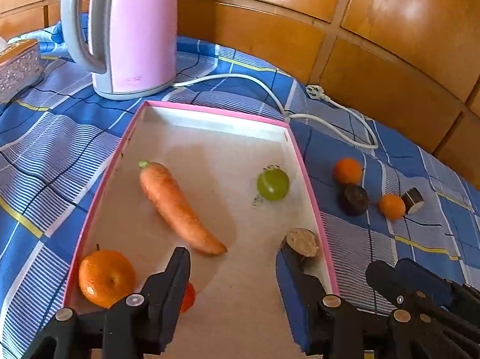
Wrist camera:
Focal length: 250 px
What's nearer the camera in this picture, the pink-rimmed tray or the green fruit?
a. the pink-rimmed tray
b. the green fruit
a
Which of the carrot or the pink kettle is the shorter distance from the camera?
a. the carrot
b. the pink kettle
a
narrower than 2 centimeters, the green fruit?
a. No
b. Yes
a
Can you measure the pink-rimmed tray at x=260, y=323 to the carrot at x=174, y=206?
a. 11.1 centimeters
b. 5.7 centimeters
a
